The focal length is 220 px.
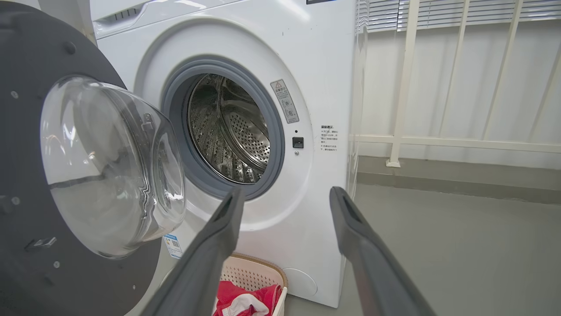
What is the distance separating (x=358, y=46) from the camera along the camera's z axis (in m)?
0.35

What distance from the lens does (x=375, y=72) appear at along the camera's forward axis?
1.23 meters

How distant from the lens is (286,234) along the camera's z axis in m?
0.52

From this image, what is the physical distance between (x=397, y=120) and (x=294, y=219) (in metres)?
0.99

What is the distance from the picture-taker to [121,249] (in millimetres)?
284

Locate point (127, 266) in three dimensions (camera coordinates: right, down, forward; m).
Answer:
(-0.216, 0.129, 0.299)

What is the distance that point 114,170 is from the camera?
28.3cm

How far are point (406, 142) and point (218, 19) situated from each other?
3.884ft

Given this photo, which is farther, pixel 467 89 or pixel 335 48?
pixel 467 89

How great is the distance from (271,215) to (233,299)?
0.718 ft

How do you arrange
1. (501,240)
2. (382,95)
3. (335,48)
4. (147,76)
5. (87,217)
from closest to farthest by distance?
(87,217), (335,48), (147,76), (501,240), (382,95)

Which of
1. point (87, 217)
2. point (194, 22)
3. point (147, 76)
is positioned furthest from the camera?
point (147, 76)

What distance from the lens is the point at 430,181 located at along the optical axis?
1.12 m

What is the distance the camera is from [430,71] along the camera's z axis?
1140mm

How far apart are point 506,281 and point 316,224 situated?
2.171 feet

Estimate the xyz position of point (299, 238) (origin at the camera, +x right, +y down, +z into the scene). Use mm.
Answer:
(46, 149, 511)

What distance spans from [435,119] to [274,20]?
125.0cm

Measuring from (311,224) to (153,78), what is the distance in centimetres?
50.7

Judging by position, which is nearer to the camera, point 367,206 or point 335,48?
point 335,48

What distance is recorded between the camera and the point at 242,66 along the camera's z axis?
0.41 meters

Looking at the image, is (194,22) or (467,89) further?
(467,89)

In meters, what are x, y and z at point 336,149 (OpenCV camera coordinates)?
(0.104, -0.047, 0.393)

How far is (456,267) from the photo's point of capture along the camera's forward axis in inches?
27.09
